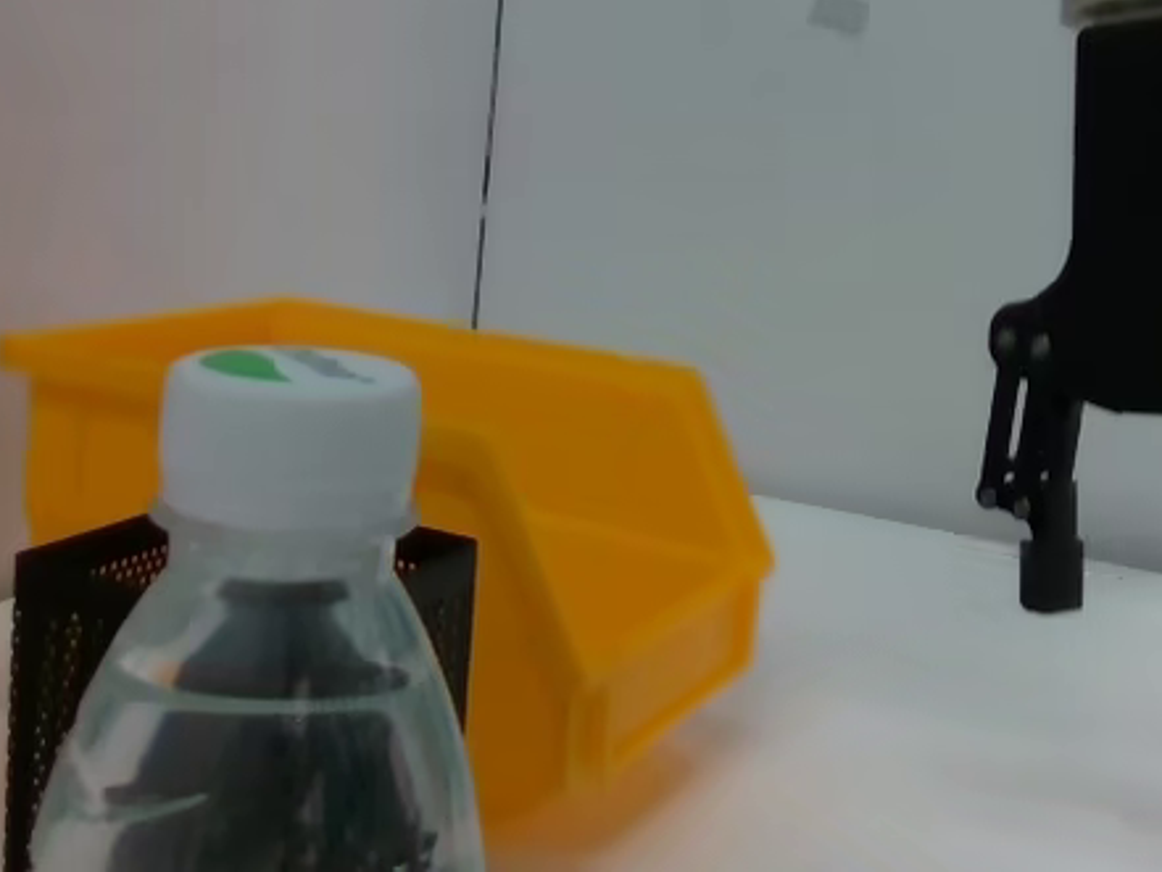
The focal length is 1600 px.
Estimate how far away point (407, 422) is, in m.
0.198
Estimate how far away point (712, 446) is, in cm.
53.5
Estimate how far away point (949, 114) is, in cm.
82.4
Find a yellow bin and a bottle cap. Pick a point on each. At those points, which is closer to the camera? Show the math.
Yellow bin: at (583, 462), depth ~ 55.1 cm
Bottle cap: at (285, 438), depth ~ 18.7 cm
Depths: 18.7 < 55.1
Answer: bottle cap
